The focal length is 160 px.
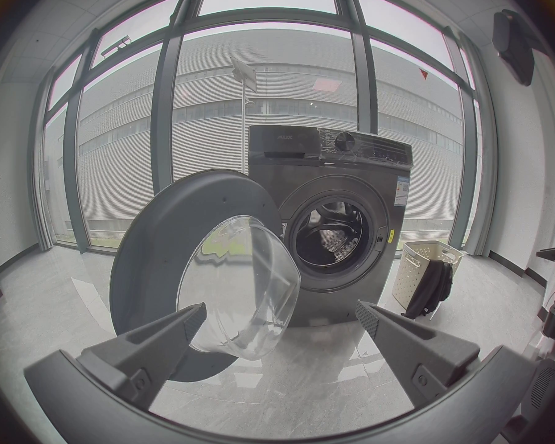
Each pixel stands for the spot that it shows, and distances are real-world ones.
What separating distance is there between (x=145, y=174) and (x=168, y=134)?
377 millimetres

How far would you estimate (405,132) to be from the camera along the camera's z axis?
1.018 m

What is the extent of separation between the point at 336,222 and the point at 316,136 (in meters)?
0.518

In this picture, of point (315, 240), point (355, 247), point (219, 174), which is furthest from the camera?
point (315, 240)

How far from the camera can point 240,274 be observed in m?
0.313

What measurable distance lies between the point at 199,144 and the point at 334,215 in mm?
1034

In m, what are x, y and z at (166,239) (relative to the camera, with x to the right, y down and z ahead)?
(-0.135, 0.021, 0.170)

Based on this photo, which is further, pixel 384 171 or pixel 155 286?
pixel 384 171

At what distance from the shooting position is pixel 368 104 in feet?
2.775

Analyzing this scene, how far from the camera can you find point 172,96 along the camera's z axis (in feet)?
2.891

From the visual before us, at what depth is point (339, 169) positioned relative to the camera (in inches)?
18.52

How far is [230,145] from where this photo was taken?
1.035 m

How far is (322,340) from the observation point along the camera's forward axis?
0.604 meters

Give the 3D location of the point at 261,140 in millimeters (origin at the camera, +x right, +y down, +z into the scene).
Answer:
(-47, -240, 438)

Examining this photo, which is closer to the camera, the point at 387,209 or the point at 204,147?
the point at 387,209

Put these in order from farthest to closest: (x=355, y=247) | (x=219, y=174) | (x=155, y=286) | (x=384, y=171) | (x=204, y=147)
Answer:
(x=204, y=147), (x=355, y=247), (x=384, y=171), (x=219, y=174), (x=155, y=286)

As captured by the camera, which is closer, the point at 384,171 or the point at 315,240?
the point at 384,171

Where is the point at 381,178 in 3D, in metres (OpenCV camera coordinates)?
(0.356, -0.149, 0.481)

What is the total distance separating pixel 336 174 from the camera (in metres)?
0.478

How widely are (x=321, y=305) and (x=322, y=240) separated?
14.12 inches

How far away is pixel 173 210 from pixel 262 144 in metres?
0.349

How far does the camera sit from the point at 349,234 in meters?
0.875

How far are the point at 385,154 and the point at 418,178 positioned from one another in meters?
1.159
